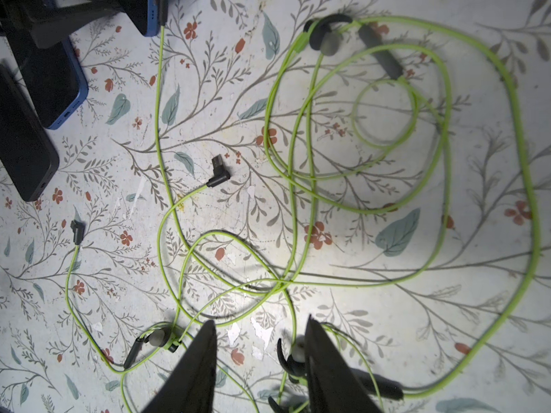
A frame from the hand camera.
I want to know how far the point at <249, 97> is from the camera. (Unit: inches) -> Roughly 6.8 in.
How far back from the point at <533, 202> is the point at <73, 197> along the optical axis? (Unit: inches) -> Roughly 4.0 in.
Is the separation between the point at <198, 198> and the camera under 10 in? (yes/no) -> Yes.
Give me the range from the camera to the point at <533, 40>. (Unit: inches) -> Roughly 5.0 in.
How far from the camera would you say the point at <420, 55> is? (Unit: inches) -> Roughly 5.5 in.
Camera distance of the point at <407, 359>? (Unit: inches) -> Roughly 6.1 in.
